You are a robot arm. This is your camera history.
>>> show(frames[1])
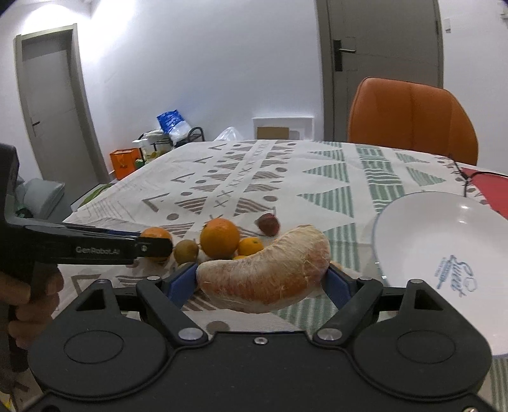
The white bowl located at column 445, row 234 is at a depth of 204mm.
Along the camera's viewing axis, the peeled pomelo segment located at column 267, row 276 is 117mm out.
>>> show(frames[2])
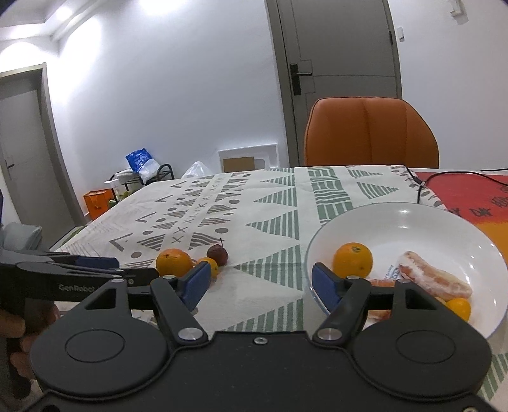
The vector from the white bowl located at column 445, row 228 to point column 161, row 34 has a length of 2122mm.
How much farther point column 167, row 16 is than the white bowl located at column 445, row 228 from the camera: 1111mm.
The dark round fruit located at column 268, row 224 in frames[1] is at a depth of 250mm.
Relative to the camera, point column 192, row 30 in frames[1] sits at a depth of 1432mm.
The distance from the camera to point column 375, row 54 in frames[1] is 1187mm.
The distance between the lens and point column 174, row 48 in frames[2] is 1456mm.
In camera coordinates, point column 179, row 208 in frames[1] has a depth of 320mm.
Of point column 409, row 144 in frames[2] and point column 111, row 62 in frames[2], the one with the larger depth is point column 111, row 62 in frames[2].
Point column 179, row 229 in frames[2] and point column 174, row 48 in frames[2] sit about 1792mm from each other.
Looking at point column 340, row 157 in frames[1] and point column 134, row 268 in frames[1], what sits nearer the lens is point column 134, row 268 in frames[1].
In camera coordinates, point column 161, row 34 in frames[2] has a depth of 1403mm.
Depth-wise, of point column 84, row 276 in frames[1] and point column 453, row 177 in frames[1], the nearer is point column 84, row 276 in frames[1].
